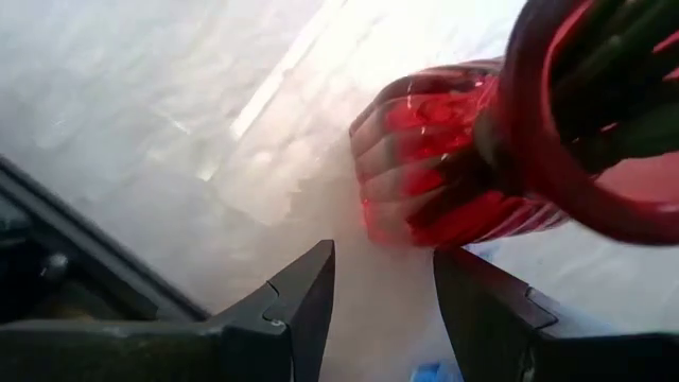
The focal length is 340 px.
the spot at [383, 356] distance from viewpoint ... 6.1 inches
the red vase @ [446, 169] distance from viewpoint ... 3.5 inches
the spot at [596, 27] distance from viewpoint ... 2.4 inches
